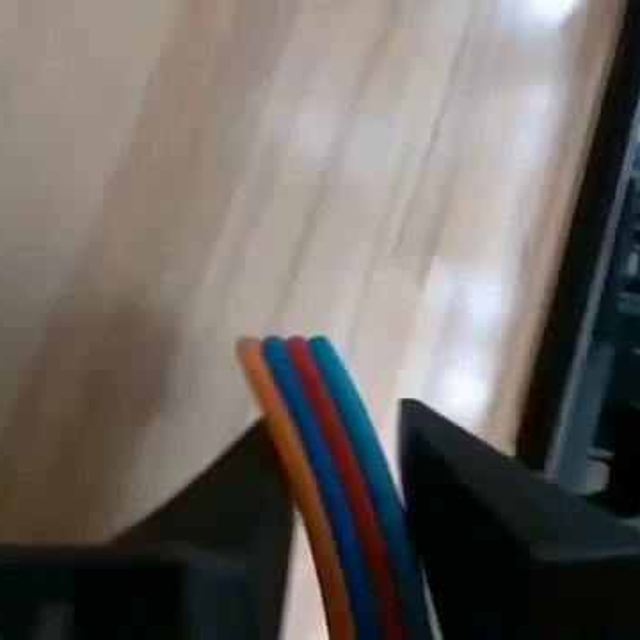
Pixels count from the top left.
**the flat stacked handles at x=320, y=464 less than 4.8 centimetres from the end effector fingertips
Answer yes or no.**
Yes.

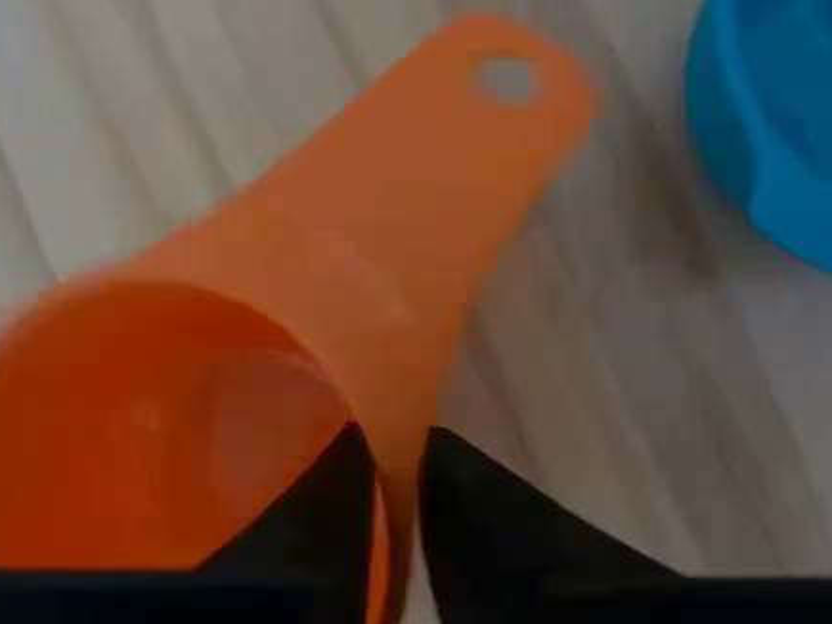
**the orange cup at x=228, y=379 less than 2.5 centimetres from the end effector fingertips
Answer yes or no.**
No.

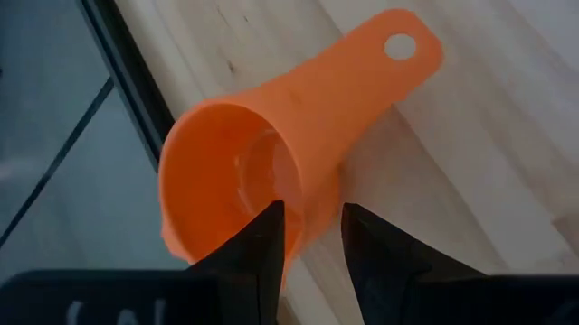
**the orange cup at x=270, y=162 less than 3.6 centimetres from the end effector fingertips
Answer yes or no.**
No.

